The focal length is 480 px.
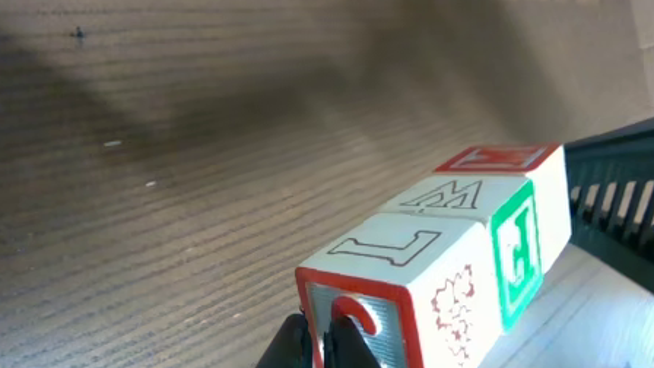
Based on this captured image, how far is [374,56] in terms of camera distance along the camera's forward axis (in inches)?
9.88

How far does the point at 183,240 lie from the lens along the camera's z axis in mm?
165

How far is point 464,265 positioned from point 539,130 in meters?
0.345

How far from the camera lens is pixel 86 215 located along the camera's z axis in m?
0.144

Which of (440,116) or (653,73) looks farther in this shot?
(653,73)

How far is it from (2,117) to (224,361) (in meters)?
0.107

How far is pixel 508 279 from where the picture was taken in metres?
0.111

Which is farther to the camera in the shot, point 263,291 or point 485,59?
point 485,59

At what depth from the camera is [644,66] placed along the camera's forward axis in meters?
0.724

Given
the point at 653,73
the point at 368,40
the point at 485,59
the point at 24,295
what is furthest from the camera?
the point at 653,73

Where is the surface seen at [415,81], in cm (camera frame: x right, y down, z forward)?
(5.2, -6.0, 27.7)

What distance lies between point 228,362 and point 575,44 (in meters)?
0.491

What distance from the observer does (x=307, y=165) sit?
21.0cm

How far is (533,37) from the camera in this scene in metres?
0.414

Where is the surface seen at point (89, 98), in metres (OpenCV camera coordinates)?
(-0.075, -0.027, 0.147)

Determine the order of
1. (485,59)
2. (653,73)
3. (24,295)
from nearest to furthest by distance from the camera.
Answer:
(24,295) → (485,59) → (653,73)

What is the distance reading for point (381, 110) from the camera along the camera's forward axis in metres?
0.252

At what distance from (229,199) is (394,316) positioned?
0.107m

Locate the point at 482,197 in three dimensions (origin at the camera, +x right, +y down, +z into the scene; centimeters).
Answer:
(3.7, 0.3, 11.5)

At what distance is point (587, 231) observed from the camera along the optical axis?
154mm

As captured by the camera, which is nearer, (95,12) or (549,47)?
(95,12)

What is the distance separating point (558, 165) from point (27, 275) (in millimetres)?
154

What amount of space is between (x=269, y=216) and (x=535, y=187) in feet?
0.343
